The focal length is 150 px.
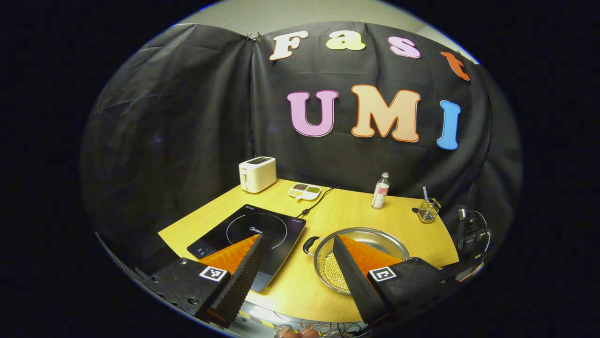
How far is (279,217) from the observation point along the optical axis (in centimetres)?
48.5

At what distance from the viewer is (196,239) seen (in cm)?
38.8

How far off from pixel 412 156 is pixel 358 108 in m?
0.389

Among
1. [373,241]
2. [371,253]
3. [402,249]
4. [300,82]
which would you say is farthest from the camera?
[300,82]

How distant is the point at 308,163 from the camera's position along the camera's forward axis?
884 millimetres

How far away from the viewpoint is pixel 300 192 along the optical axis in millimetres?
756

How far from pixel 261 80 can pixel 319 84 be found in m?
0.410

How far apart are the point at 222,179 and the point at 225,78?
0.758m

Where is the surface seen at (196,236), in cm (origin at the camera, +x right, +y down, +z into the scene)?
(-38.1, 26.6, 40.1)

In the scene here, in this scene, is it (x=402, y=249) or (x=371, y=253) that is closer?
(x=371, y=253)

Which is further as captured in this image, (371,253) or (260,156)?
(260,156)

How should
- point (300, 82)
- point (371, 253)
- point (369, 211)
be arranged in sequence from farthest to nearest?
point (300, 82), point (369, 211), point (371, 253)

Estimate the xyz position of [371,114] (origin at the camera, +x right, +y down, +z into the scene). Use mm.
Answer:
(341, -317, 619)

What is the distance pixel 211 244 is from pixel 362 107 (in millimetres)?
864

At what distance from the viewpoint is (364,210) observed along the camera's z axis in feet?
1.999

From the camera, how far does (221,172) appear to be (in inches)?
34.55

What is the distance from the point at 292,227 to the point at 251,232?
0.425ft

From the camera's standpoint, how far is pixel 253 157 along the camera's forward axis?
1.075 meters

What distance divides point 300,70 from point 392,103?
21.01 inches

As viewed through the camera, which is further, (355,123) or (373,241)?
(355,123)

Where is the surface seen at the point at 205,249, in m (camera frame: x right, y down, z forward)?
(-0.267, 0.245, 0.301)

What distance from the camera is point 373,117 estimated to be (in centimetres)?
62.0

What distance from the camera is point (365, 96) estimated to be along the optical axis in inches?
23.35
